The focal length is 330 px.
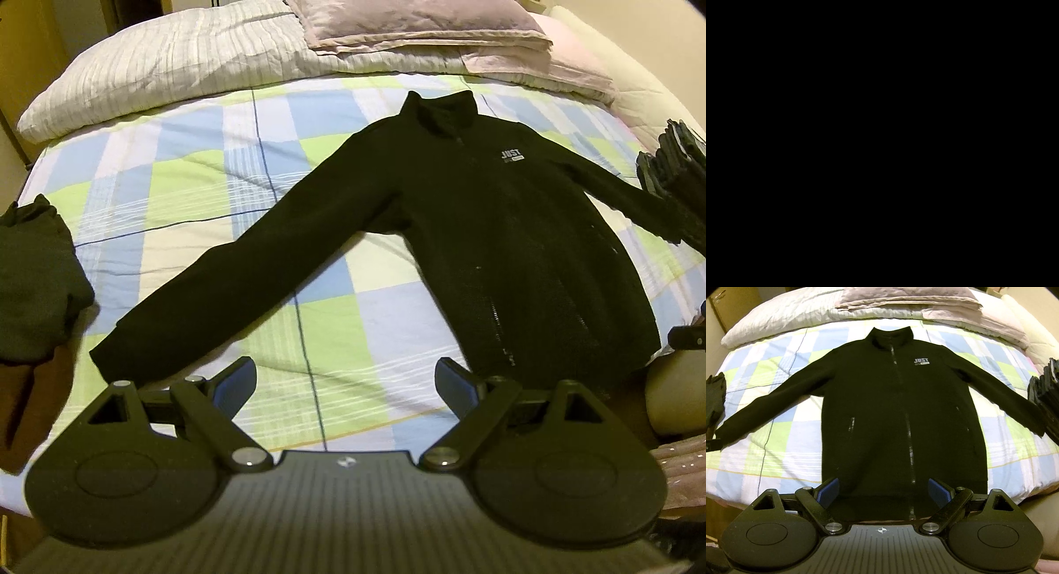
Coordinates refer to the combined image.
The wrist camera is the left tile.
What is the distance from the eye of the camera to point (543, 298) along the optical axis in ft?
1.427

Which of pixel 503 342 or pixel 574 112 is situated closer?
pixel 503 342

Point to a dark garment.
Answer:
(32, 274)

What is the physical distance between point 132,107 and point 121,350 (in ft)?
1.898

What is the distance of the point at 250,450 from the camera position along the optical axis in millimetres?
64

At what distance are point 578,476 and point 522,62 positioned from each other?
1.078m

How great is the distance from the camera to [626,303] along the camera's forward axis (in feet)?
1.372

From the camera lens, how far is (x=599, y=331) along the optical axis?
410mm

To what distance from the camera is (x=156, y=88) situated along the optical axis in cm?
51.3

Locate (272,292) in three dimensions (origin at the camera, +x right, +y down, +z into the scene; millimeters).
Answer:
(-99, -2, 392)

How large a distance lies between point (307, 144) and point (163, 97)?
1.241 feet

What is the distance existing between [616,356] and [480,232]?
0.985 ft

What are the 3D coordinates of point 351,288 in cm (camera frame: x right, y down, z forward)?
(-0.3, -0.8, 41.7)

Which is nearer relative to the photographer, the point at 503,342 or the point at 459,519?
the point at 459,519

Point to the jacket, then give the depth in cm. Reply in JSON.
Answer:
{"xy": [507, 247], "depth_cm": 46.5}

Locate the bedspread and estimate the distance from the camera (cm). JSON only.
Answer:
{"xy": [326, 335], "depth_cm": 38.6}

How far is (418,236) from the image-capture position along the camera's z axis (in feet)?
1.498

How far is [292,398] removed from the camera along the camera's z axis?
1.138ft

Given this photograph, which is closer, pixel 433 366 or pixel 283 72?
pixel 433 366

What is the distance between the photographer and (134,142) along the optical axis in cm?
51.5
